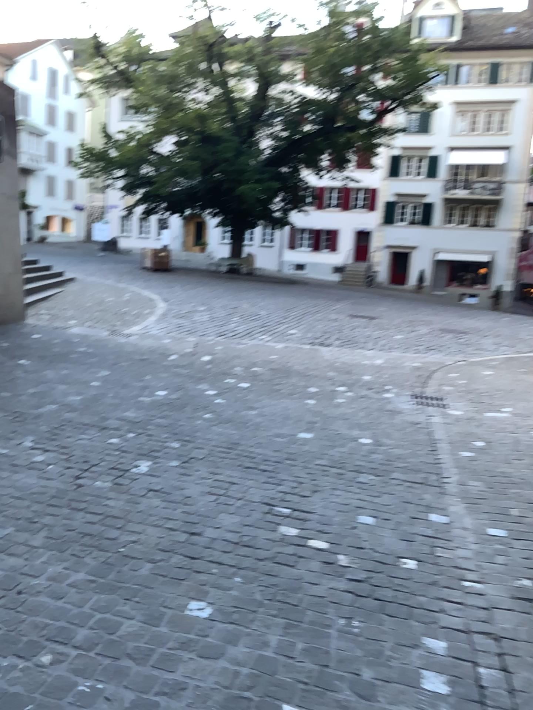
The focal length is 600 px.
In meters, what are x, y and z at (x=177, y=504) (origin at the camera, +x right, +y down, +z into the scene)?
(-0.47, 0.84, 3.19)

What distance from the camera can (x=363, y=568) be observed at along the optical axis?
8.95 feet

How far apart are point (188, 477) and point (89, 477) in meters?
0.58

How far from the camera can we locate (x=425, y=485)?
3.85 m

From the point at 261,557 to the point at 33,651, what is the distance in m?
1.06

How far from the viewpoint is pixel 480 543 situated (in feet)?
10.2

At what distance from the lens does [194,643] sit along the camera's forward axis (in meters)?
2.09

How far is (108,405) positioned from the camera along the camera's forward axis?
4.85 meters

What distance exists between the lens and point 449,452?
457 centimetres

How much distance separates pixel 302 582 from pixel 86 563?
93 cm

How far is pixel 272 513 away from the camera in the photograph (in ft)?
10.5

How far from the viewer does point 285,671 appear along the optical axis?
6.48ft

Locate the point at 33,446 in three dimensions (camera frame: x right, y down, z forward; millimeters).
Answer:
(-1509, 646, 3879)

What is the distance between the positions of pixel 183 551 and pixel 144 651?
0.69 m

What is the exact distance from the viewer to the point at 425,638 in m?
2.27

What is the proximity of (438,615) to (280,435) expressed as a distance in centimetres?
221

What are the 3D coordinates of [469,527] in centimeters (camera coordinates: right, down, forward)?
(112, 99, 329)
